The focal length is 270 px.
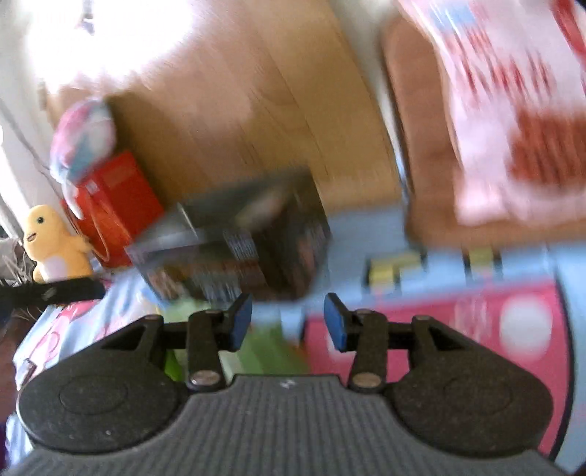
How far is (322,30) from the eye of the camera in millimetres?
240

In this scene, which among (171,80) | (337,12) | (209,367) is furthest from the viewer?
(171,80)

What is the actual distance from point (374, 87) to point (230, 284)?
0.890 feet

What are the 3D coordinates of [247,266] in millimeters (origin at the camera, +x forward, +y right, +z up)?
(224, -31, -26)

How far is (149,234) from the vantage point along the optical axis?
310 millimetres

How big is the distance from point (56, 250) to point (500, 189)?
2.381 feet

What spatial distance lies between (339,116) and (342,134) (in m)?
0.024

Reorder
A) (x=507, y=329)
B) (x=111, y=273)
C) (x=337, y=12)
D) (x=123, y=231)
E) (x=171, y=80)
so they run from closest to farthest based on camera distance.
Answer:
(x=507, y=329)
(x=337, y=12)
(x=171, y=80)
(x=123, y=231)
(x=111, y=273)

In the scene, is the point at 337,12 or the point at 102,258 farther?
the point at 102,258

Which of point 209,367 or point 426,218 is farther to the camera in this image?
point 426,218

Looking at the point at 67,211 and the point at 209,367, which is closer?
the point at 209,367

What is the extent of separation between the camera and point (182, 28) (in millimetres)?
283

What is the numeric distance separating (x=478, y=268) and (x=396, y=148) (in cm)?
19.5

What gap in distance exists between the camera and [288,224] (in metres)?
0.226

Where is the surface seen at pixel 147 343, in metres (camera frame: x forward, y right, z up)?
(0.067, -0.040, -0.031)

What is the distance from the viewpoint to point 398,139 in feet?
0.995

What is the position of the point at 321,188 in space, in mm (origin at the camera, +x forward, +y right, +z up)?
(382, 51, 66)

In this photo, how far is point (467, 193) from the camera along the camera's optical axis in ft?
0.761

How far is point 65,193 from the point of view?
1.190 ft

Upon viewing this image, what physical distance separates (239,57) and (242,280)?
0.274m

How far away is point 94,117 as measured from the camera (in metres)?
0.362

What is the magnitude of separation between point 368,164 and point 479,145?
6.46 inches

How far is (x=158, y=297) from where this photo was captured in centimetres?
31.7
